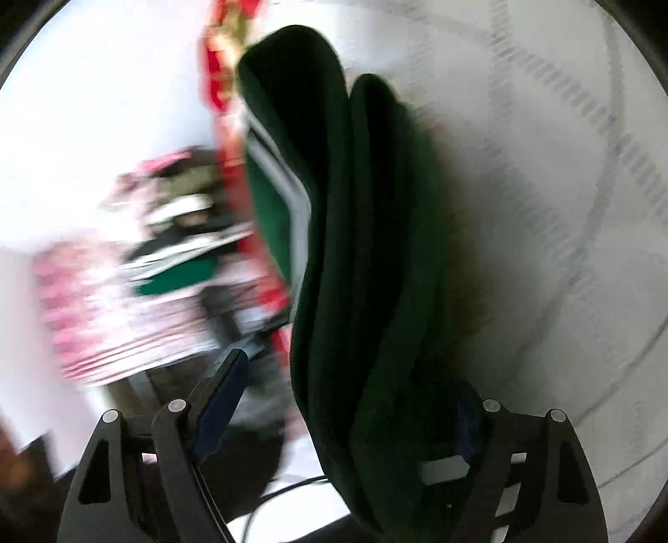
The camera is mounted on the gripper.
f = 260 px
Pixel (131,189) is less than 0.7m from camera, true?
No.
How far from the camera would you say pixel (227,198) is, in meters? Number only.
1.55
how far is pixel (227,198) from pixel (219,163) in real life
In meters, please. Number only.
0.25
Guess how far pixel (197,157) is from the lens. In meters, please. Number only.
1.36
